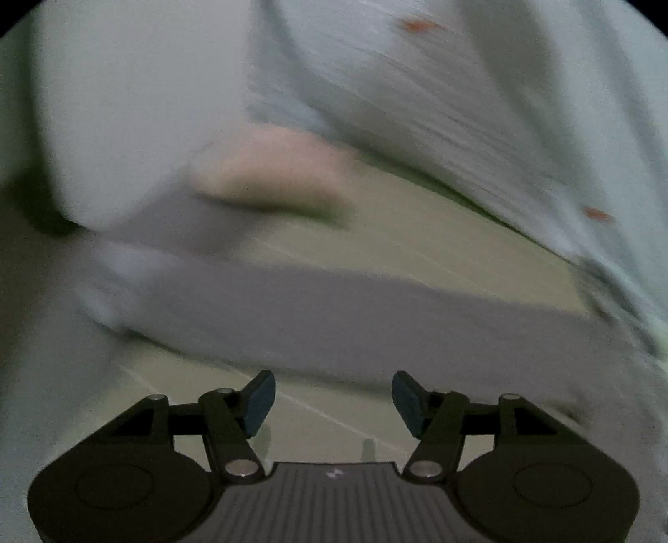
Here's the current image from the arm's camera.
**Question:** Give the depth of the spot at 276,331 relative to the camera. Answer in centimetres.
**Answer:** 23.3

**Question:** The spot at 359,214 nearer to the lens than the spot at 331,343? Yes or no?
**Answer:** No.

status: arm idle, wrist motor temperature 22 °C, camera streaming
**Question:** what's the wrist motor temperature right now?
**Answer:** 22 °c

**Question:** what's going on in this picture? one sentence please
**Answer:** a black two-fingered gripper is over a beige surface with a long strip of grey fabric, a soft peach bundle and a big pale cloth with small orange marks.

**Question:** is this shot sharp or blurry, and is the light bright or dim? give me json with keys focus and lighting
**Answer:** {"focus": "blurry", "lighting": "dim"}

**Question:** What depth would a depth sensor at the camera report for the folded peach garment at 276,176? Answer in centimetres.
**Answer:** 31.5

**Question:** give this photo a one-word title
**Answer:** fabrics

